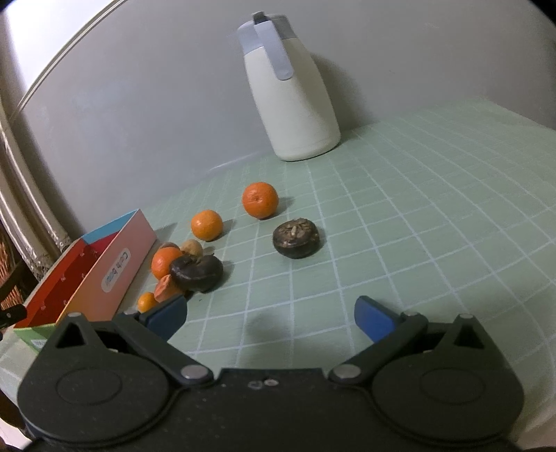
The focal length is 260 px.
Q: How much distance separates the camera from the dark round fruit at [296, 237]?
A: 21.7 cm
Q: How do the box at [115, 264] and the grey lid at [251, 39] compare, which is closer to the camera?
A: the box
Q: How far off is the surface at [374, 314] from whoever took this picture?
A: 10.6 cm
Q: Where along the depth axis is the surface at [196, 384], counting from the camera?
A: 5.3 cm
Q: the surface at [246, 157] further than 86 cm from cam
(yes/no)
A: no
